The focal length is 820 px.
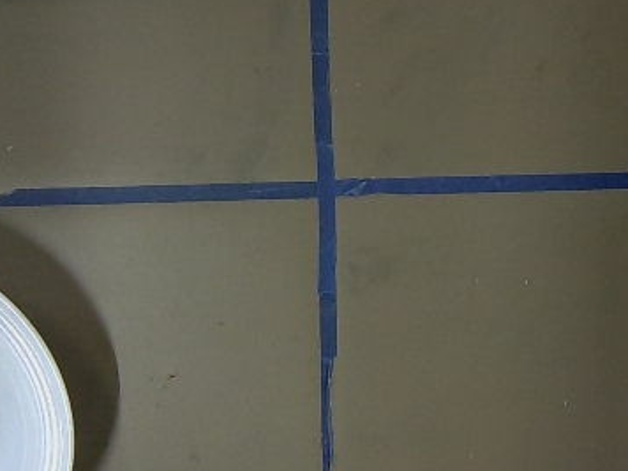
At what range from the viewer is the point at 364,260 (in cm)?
48.5

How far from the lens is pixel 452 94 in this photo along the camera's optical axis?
0.465 m

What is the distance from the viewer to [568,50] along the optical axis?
18.05 inches

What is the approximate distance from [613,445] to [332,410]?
7.01 inches

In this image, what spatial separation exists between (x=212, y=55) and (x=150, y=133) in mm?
56

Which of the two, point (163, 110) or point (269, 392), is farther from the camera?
point (269, 392)

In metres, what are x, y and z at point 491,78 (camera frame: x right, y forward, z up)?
(0.102, 0.462, 0.090)

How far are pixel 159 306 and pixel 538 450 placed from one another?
9.81 inches

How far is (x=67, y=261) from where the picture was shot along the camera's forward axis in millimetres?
488

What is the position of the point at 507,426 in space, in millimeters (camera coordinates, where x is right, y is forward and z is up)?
(120, 506, -118)

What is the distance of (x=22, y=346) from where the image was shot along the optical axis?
46.3cm

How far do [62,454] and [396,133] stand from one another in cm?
26.1

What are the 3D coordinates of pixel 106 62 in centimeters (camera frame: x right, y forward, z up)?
(-11.5, 46.4, 9.6)

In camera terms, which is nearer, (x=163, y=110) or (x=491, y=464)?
(x=163, y=110)

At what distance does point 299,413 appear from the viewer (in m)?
0.505

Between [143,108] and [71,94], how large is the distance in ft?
0.131

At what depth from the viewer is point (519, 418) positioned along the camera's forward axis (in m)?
0.505

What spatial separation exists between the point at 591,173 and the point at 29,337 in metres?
0.330

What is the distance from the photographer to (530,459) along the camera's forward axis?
0.510 meters

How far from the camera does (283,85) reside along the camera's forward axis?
1.526ft

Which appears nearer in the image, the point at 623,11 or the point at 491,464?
the point at 623,11
